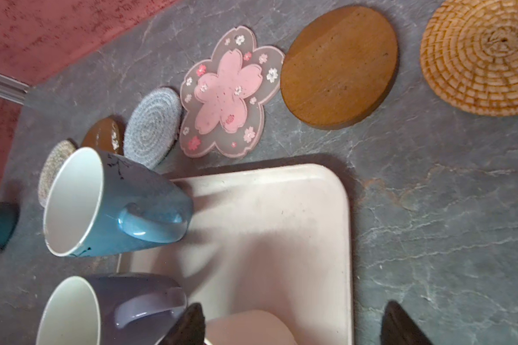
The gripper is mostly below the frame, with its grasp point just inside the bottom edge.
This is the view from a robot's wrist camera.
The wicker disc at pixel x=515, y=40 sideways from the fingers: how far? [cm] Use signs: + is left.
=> -15.5
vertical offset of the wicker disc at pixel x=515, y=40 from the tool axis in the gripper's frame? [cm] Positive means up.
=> 6.6
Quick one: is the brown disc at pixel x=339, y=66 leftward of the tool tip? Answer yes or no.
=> no
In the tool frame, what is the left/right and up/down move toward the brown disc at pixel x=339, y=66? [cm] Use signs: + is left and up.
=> -4.3, 4.0
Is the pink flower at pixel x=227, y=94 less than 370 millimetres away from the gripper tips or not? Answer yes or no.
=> yes
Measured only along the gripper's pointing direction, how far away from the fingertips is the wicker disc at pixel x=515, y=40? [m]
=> 0.152
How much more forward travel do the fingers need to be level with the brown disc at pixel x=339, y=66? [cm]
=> 20.1
